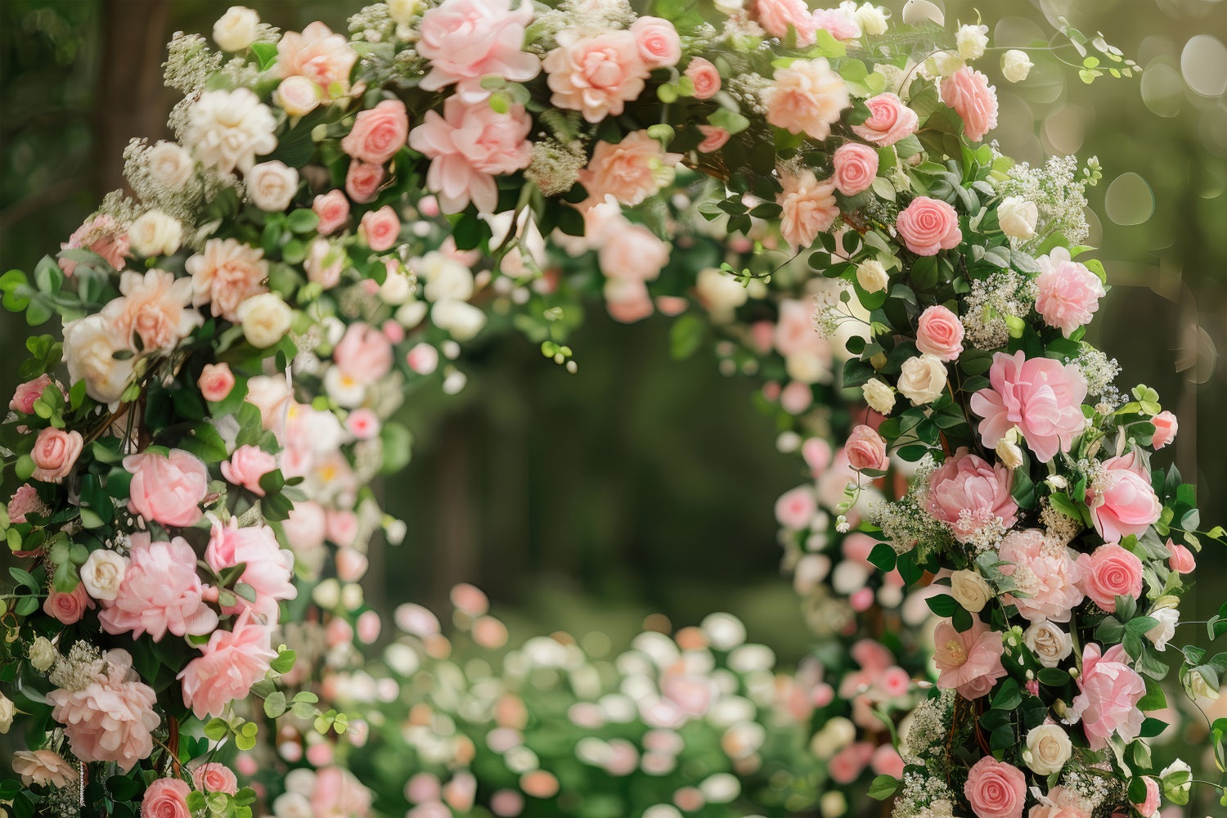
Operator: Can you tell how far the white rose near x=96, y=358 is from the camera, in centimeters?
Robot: 124.2
